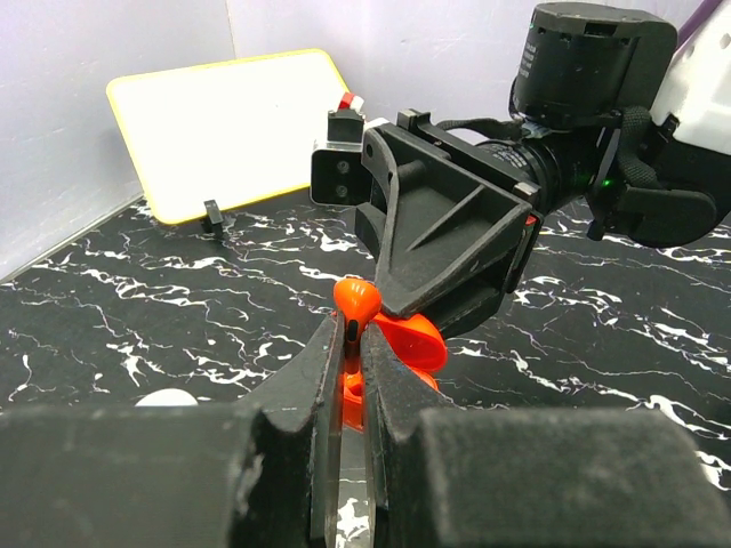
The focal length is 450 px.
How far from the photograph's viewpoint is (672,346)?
0.360 meters

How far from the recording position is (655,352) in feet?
1.168

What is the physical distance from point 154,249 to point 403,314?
1.354 feet

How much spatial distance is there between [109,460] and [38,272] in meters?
0.544

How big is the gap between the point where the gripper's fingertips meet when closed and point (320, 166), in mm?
166

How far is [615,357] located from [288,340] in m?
0.265

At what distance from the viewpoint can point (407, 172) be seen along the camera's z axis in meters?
0.220

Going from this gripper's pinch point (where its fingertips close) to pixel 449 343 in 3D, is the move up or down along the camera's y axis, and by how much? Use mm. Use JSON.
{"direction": "down", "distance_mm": 36}

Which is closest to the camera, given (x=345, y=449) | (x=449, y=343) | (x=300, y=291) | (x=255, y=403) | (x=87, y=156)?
(x=255, y=403)

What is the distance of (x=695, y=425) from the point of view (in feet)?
0.995

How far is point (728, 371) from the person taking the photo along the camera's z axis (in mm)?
339

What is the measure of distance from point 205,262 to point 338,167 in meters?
0.246

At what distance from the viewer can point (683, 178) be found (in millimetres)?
246

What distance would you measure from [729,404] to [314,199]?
0.328 meters

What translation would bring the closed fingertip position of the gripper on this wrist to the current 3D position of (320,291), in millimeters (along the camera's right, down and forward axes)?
(-33, -5, 281)

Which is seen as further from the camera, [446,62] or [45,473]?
[446,62]

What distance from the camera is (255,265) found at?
0.467 metres

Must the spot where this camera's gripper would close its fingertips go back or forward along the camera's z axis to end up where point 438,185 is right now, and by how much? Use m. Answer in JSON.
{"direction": "forward", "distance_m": 0.073}

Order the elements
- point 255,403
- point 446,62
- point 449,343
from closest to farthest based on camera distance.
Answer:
point 255,403, point 449,343, point 446,62

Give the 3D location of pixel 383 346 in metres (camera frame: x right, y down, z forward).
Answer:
(0.007, 0.018, 0.118)

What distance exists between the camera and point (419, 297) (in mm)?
171

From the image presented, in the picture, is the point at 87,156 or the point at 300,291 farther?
the point at 87,156

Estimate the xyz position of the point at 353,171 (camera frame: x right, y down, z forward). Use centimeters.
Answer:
(-0.2, -6.9, 29.2)

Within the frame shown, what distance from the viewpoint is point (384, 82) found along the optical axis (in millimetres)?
656

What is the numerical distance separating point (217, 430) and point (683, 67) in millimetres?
304

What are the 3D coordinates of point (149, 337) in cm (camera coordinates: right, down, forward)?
(-18.2, 5.3, 38.9)

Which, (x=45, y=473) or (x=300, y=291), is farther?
(x=300, y=291)
